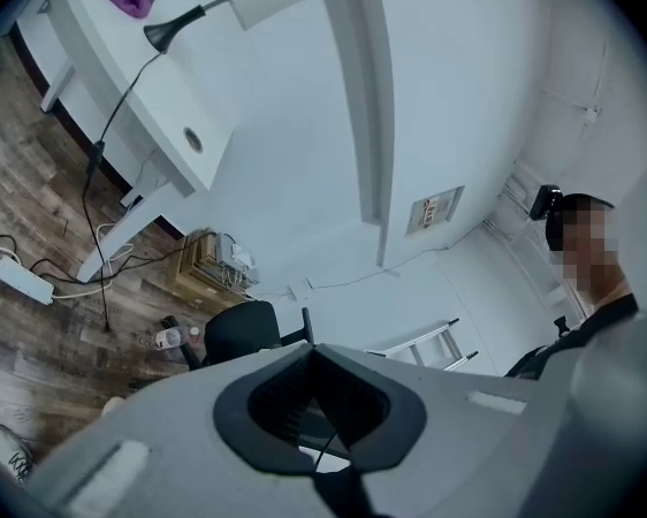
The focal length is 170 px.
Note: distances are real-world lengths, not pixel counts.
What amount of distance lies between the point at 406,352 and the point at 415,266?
901mm

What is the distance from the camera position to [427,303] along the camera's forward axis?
1597 millimetres

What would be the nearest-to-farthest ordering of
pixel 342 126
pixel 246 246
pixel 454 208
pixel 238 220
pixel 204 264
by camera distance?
1. pixel 342 126
2. pixel 204 264
3. pixel 238 220
4. pixel 246 246
5. pixel 454 208

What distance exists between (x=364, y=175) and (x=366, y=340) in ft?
4.50

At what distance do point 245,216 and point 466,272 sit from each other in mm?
2223

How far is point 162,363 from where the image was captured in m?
0.56

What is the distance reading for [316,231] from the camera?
129.7cm

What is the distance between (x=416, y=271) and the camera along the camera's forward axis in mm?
1782

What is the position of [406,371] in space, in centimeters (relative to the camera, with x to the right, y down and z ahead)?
(4.2, 5.5, 7.4)

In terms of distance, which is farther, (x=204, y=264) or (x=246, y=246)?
(x=246, y=246)

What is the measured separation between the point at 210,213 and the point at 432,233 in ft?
6.11

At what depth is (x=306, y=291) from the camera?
5.774 ft

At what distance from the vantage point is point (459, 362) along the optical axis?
113.2 cm

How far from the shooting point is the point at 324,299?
1.76m

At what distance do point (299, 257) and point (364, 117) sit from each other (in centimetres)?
105.3

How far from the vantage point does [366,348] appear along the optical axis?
58.43 inches

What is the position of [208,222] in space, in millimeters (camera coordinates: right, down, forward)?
(-702, -226, 935)

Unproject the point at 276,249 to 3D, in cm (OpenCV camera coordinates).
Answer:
(-35.5, -7.6, 129.9)

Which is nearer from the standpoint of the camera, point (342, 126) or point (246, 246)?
point (342, 126)

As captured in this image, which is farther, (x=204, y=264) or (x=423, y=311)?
(x=423, y=311)

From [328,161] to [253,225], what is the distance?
23.78 inches

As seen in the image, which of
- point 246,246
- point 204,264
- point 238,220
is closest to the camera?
point 204,264

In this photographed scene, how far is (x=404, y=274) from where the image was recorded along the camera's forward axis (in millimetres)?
1785
